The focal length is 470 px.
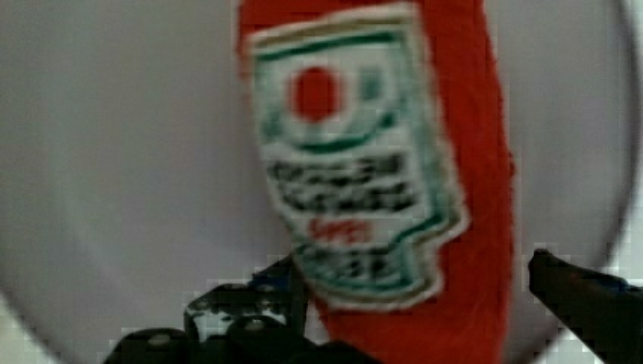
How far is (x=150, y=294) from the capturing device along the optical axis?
0.188 m

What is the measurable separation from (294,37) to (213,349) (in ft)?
0.259

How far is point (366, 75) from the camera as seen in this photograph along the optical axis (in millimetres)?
123

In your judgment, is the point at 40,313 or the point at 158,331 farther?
the point at 40,313

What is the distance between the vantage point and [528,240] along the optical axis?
184 millimetres

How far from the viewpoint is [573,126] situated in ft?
0.589

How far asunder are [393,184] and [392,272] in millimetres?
28

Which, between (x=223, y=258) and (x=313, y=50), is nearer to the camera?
(x=313, y=50)

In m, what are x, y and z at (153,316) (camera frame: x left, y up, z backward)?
(0.070, -0.056, -0.188)

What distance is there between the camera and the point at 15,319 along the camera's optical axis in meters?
0.184

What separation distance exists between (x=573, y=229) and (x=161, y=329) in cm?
15.5

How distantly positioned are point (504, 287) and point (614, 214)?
0.220ft

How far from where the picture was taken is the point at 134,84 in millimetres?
185

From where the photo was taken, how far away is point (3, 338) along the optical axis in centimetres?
18.3

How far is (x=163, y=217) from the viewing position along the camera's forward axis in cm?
18.7

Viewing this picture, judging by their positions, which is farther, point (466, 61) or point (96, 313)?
point (96, 313)

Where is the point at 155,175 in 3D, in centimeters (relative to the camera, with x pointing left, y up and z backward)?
(6.9, 0.1, -18.7)

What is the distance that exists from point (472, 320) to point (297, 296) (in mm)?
59

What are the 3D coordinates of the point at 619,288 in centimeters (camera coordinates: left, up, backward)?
(-8.1, -3.1, -13.1)

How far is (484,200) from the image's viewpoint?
139mm
